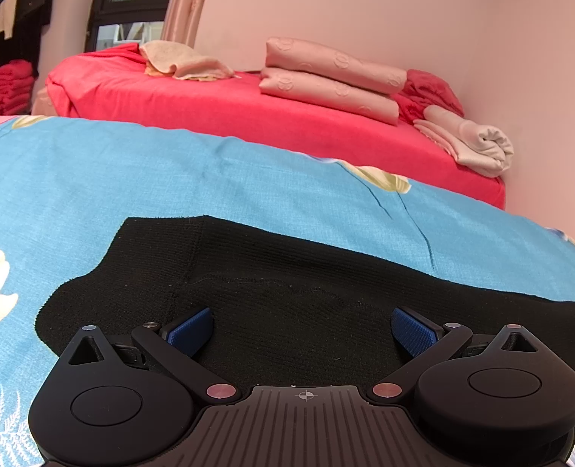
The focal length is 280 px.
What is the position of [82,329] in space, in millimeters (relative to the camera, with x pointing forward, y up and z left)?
(83, -36, 80)

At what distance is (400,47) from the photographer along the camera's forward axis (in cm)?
112.2

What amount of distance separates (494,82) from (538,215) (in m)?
0.725

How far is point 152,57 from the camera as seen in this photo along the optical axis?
0.832 meters

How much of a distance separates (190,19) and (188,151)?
1.339 m

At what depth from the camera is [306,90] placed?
31.00 inches

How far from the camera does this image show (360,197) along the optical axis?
0.302 m

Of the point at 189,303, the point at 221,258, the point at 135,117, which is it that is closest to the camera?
the point at 189,303

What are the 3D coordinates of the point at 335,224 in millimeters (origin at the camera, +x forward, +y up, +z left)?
(252, 8, -43)

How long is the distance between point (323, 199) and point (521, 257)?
0.279 metres

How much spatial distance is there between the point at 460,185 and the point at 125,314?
968 mm

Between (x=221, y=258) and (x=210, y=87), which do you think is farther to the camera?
(x=210, y=87)

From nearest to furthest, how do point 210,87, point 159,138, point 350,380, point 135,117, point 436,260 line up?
point 350,380, point 436,260, point 159,138, point 135,117, point 210,87

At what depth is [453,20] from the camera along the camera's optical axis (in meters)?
0.970

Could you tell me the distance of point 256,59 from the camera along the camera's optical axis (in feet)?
3.958

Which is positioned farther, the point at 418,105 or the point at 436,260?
the point at 418,105

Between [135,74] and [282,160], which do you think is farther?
[135,74]

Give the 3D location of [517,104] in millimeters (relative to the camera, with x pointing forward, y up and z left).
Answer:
(795, 563, -960)

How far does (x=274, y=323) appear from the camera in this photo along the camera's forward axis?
0.470 feet

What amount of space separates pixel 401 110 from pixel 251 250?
1227mm

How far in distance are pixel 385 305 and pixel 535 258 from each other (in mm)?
312

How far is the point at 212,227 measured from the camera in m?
0.194

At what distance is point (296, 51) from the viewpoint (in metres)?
0.749
